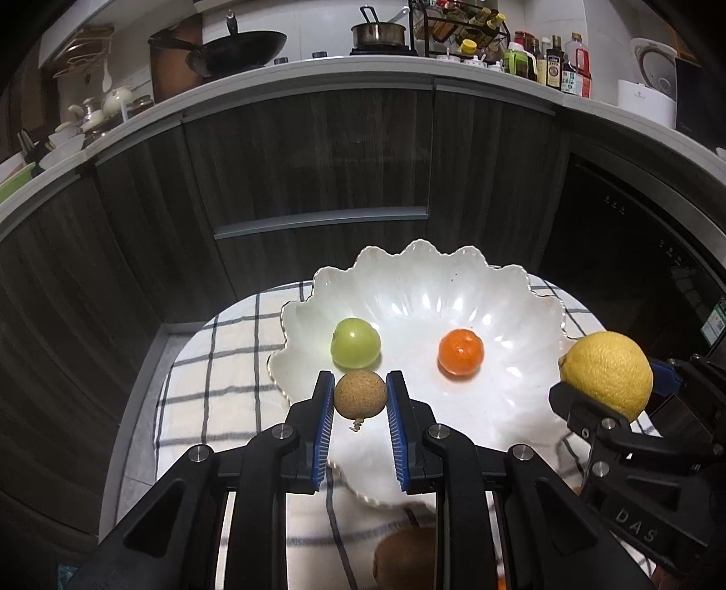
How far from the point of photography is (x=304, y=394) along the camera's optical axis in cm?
22.1

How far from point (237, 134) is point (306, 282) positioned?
0.436 metres

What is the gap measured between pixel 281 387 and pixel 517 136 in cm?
75.8

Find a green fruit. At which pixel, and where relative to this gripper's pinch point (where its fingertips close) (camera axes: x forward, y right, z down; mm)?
(355, 343), offset (119, -4, -3)

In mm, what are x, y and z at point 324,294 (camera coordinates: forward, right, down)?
(291, -37, -14)

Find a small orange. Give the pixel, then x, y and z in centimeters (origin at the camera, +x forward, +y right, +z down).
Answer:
[461, 351], at (24.4, 9.4, 4.0)

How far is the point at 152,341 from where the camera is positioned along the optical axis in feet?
2.755

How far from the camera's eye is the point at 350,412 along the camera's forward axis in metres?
0.104

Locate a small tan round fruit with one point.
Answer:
(361,396)

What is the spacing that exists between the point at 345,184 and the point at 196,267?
511 millimetres

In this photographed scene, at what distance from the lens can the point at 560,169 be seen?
1.858ft

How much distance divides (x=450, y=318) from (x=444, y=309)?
0.014 m

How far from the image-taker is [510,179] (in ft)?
2.037

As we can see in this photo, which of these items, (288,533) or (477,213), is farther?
(477,213)

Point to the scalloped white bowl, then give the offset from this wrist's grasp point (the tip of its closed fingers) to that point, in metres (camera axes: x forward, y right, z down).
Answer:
[453,280], offset (0.196, 0.115, -0.068)

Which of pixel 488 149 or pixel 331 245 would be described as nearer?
pixel 488 149

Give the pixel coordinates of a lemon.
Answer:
[608,374]

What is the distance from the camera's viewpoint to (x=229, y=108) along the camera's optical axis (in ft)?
1.515

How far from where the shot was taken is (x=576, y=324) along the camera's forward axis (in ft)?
0.998

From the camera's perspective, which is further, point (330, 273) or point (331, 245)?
point (331, 245)

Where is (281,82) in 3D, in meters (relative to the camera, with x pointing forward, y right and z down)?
(0.436, -0.168, -0.484)

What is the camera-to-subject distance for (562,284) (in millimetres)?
674
